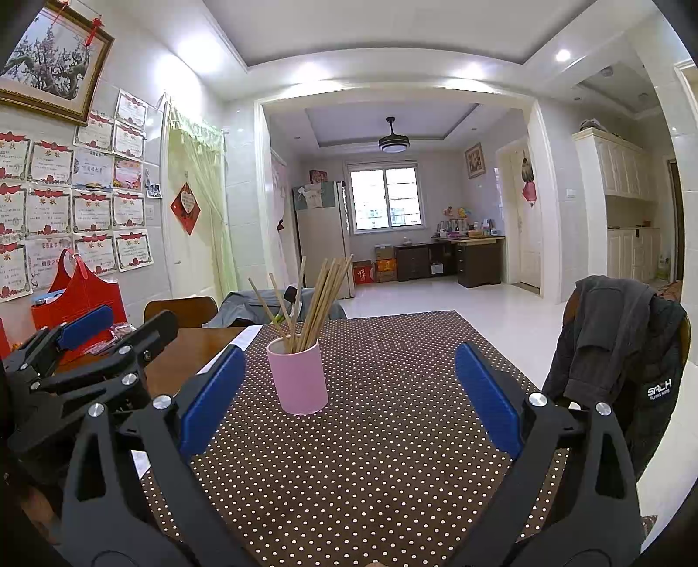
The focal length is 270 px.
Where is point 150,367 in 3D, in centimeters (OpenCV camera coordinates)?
(-46.9, 22.9, 48.4)

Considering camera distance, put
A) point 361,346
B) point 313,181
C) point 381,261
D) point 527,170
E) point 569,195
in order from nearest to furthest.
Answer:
point 361,346
point 569,195
point 527,170
point 313,181
point 381,261

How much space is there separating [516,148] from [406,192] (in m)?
1.705

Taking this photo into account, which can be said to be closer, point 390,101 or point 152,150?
point 152,150

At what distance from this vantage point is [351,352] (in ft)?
1.820

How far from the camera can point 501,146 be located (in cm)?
256.9

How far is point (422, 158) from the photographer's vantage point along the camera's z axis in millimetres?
3568

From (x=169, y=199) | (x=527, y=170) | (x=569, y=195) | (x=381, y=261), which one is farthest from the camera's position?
(x=381, y=261)

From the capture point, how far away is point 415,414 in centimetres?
32.8

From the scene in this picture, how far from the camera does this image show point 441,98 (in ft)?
6.530

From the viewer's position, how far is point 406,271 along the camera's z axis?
369.8 cm

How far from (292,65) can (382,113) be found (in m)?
1.295

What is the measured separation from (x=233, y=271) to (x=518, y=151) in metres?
3.133

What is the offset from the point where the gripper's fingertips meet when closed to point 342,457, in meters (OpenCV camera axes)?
(-0.008, 0.181, 0.132)

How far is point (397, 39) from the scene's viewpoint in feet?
4.575

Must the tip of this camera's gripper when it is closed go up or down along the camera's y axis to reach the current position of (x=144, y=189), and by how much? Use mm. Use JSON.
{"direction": "up", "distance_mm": 461}

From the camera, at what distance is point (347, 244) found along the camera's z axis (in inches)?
126.11

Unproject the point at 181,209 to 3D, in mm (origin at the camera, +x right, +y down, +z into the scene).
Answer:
(-1127, -417, 1550)

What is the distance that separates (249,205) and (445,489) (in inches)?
85.99

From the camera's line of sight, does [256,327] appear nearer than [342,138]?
Yes

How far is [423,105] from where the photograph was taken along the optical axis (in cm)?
241.5

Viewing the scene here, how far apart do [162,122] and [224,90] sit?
81.7 cm

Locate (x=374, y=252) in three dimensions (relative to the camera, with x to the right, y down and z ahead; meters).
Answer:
(0.368, -0.262, 3.824)

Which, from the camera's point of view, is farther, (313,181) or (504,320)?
(313,181)

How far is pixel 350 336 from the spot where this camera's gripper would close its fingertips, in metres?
0.522

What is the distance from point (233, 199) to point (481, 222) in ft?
9.932

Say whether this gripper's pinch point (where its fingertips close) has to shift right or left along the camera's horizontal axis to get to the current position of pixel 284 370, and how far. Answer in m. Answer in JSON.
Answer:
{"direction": "left", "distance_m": 0.085}
